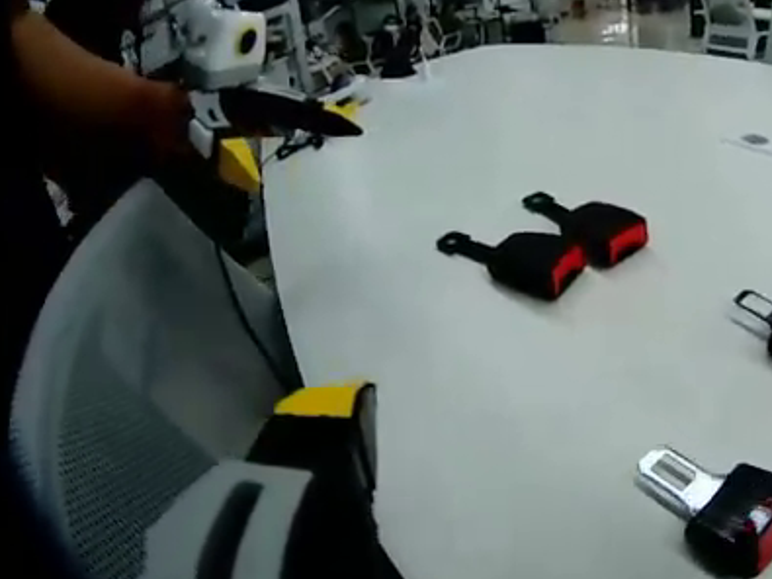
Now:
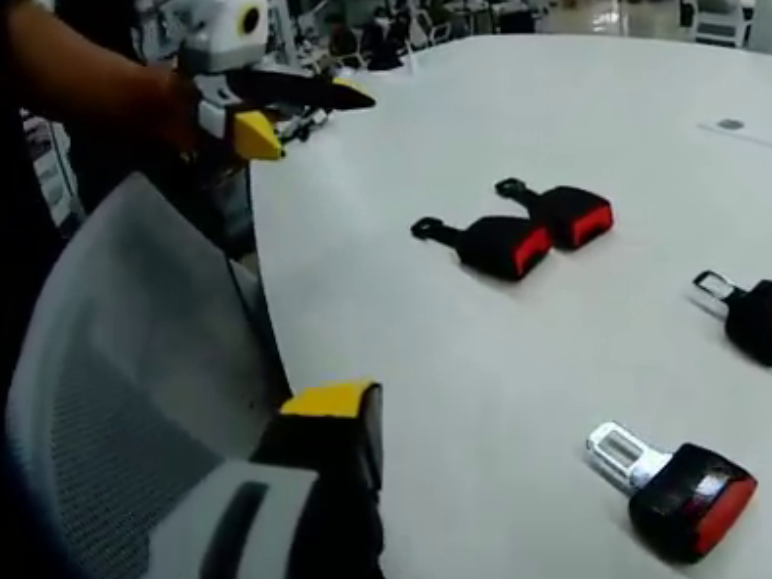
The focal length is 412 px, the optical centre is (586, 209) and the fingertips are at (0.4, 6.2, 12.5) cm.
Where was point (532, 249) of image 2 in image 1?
[568, 267]
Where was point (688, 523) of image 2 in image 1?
[749, 543]
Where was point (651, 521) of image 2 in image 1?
[709, 542]
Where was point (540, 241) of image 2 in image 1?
[576, 259]
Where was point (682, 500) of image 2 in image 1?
[742, 521]
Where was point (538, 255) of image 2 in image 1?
[574, 273]
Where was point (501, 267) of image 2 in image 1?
[536, 285]
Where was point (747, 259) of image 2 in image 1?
out of view
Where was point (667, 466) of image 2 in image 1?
[722, 488]
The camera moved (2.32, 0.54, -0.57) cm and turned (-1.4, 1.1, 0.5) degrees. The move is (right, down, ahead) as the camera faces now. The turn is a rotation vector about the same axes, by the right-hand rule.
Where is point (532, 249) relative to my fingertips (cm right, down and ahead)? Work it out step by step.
Match in image 1: (568, 267)
Lens distortion: small
Corrected for the turn = (568, 267) rotated by (1.4, -1.1, -0.5) degrees = (561, 257)
Parallax in x = 561 - 532 = 29 px
Pixels from centre = 561 - 586 = -25 px
Depth = (focal length · move right - pixels from centre · move ahead) / parallax = (412 · 2.32 - (-25) · (-0.57)) / 29 = (955.84 - 14.25) / 29 = 941.59 / 29 = 32.5 cm
Right of the camera = (x - centre x) · depth / focal length = (532 - 586) · 32.5 / 412 = -4.3 cm
Down from the camera = (y - centre y) · depth / focal length = (249 - 209) · 32.5 / 412 = 3.2 cm
Offset = (right, down, depth) - fingertips = (-4.3, 3.2, 32.5) - (0.4, 6.2, 12.5) = (-4.7, -3.0, 20.0) cm
Between the fingers? no
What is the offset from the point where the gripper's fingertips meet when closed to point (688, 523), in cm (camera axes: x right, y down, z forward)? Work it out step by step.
Match in image 1: (749, 543)
Lens distortion: too large to triangulate
Depth by eye ≈ 13.3 cm
Right of the camera ≈ 4.3 cm
Down from the camera ≈ 13.3 cm
Offset = (right, down, depth) - fingertips = (4.3, 13.3, 13.3) - (0.4, 6.2, 12.5) = (3.9, 7.1, 0.8) cm
Between the fingers? no
